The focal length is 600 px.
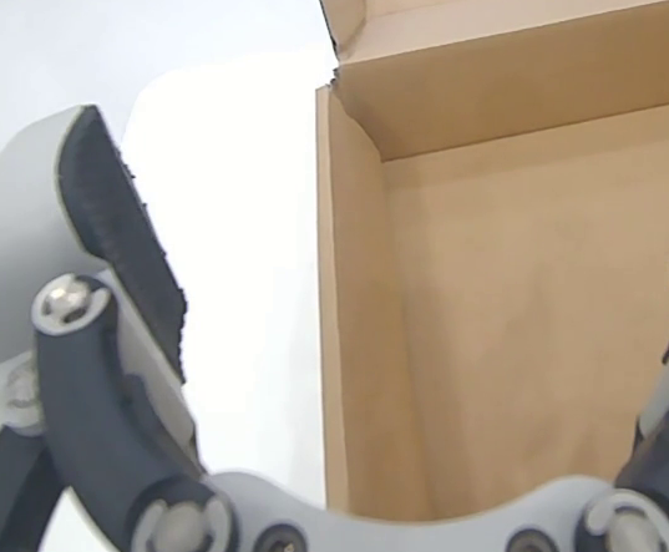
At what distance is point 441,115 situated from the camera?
0.317m

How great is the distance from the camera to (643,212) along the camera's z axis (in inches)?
11.14

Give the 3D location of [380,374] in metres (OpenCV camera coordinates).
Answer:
(0.019, 0.038, 0.247)

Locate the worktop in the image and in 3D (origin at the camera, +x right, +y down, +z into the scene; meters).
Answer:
(249,248), at (-0.047, -0.016, 0.344)

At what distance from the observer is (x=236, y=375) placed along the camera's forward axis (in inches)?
12.17

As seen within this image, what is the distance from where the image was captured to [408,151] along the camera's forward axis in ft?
1.096

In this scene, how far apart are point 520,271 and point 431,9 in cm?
25.4

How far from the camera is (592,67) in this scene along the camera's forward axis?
0.293 m

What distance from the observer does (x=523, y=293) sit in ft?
0.923

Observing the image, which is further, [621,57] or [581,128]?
[581,128]

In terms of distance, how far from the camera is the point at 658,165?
0.957 ft

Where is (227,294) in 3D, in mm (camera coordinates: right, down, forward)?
(-56, 9, 332)

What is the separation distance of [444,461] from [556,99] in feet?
0.631

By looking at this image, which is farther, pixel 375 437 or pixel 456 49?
pixel 456 49

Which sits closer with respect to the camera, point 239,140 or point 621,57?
point 621,57

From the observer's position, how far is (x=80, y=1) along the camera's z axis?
6.069 ft

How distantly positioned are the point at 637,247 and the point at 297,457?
18.3 cm

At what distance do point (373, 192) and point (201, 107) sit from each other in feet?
0.548
